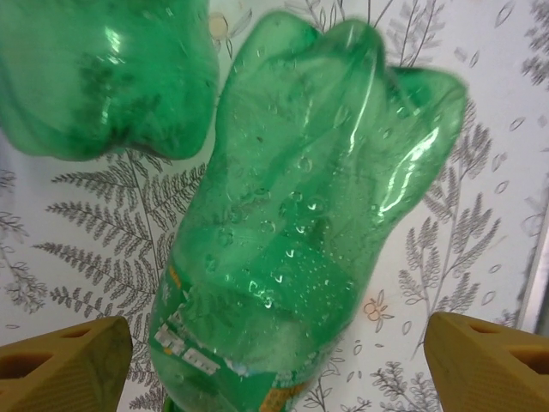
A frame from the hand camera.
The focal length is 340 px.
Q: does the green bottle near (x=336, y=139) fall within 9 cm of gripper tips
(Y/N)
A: Y
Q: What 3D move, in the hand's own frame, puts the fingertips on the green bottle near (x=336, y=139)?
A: right by 1.3 cm / up by 5.2 cm / forward by 0.8 cm
